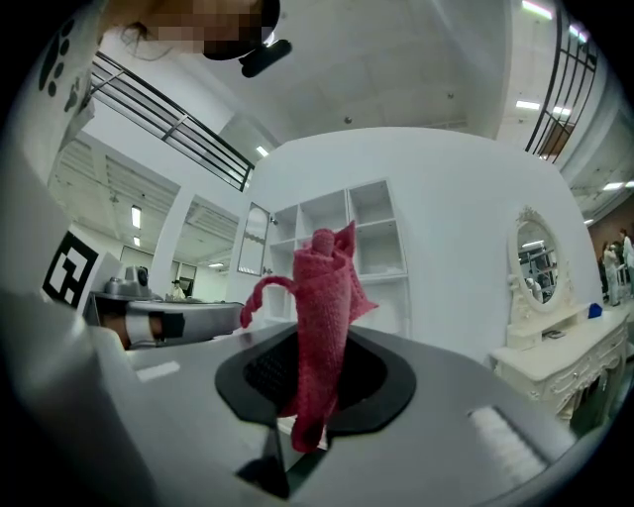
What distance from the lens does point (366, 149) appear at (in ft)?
4.428

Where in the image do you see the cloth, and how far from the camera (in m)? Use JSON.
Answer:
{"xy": [321, 323], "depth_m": 0.074}

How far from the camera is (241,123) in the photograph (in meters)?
2.909

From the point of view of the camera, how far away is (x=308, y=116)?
3306mm

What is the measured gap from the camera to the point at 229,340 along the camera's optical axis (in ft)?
0.216

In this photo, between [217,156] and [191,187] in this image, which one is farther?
[217,156]

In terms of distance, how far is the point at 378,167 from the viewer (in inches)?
47.44

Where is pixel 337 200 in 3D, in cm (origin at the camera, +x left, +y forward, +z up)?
(-13.0, 110.6, 38.1)

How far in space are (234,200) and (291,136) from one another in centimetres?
314.2

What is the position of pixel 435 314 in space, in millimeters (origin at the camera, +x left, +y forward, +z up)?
(-681, 721, -379)

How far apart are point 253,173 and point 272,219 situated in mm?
1915

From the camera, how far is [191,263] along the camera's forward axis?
5561 millimetres

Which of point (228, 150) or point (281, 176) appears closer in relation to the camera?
point (281, 176)

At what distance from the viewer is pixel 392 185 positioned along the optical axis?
109.4 cm

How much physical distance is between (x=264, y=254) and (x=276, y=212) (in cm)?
40.4

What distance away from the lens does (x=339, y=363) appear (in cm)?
7.7

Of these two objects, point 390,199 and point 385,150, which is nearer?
point 390,199

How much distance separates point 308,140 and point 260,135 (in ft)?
8.178
